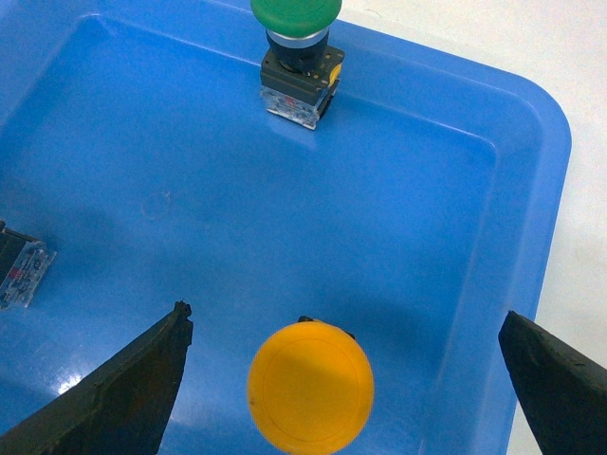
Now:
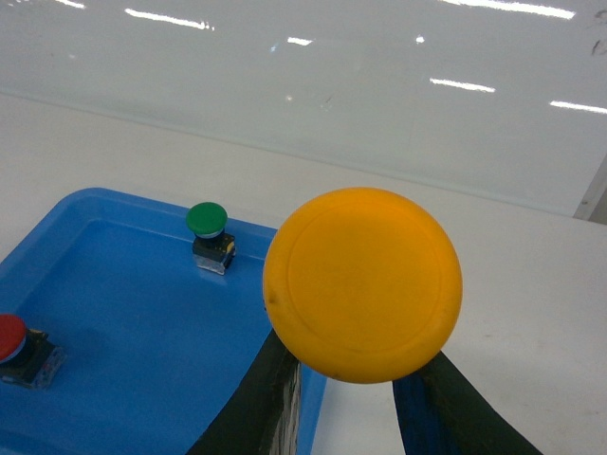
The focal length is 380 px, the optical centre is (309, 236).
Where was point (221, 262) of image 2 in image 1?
[314, 104]
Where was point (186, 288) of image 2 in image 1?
[248, 150]
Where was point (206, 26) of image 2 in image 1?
out of view
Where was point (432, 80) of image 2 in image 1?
out of view
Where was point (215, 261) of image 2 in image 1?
[303, 102]
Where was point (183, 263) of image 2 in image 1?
[242, 104]
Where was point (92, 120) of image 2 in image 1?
out of view
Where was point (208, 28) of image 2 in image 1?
out of view
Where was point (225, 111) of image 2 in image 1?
out of view
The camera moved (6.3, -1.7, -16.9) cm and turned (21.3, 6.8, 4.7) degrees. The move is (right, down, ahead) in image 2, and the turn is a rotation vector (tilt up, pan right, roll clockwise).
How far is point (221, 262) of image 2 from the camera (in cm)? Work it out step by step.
In image 1: (314, 104)
Lens distortion: small
Without the rotation = (314, 104) rotated by (-21.3, -6.8, -4.7) degrees = (265, 252)
Disparity in x = 265 - 221 = 44 px
Pixels from centre = 265 - 309 = -44 px
Depth = (focal length * move right - pixels from centre * move ahead) / disparity = (380 * 6.3 - (-44) * (-16.9)) / 44 = (2394 - 743.6) / 44 = 1650.4 / 44 = 37.5 cm
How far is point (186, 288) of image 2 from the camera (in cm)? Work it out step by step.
In image 1: (248, 150)
Lens distortion: small
Without the rotation = (248, 150) rotated by (-21.3, -6.8, -4.7) degrees = (200, 300)
Disparity in x = 200 - 186 = 14 px
Pixels from centre = 200 - 309 = -109 px
Depth = (focal length * move right - pixels from centre * move ahead) / disparity = (380 * 6.3 - (-109) * (-16.9)) / 14 = (2394 - 1842.1) / 14 = 551.9 / 14 = 39.4 cm
